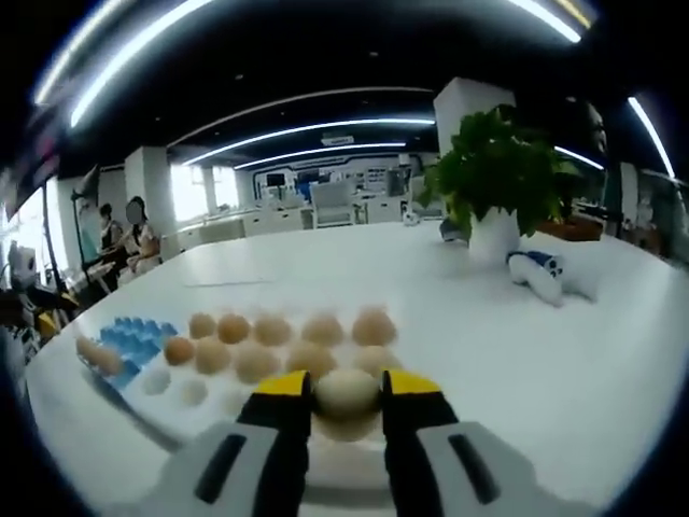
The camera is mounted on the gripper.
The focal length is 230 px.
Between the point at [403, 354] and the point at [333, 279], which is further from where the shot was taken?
the point at [333, 279]
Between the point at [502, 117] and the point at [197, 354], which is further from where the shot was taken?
the point at [502, 117]
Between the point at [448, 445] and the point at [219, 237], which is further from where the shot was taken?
the point at [219, 237]
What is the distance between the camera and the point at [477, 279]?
368 mm
